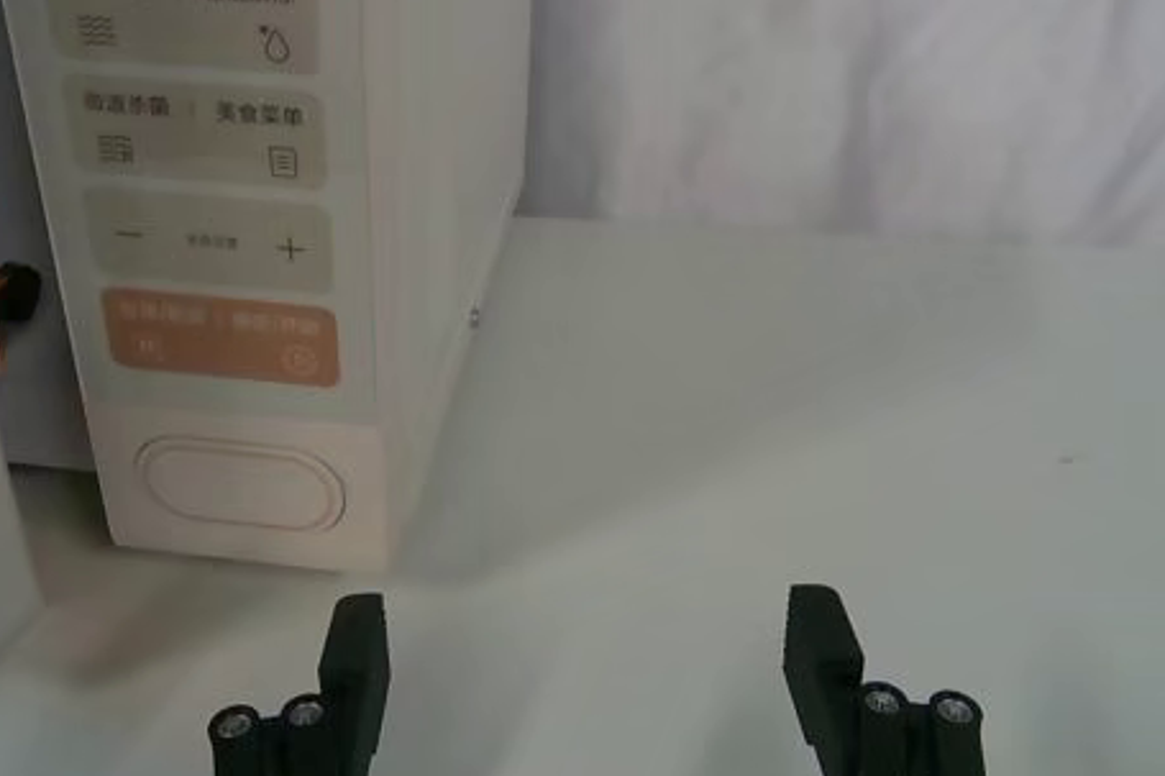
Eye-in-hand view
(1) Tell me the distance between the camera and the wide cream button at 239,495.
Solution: 0.269m
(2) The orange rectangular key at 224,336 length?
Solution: 0.058m
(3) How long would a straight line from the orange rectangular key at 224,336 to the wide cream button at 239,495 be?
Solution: 0.050m
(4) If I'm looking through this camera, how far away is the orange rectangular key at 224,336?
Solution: 0.244m
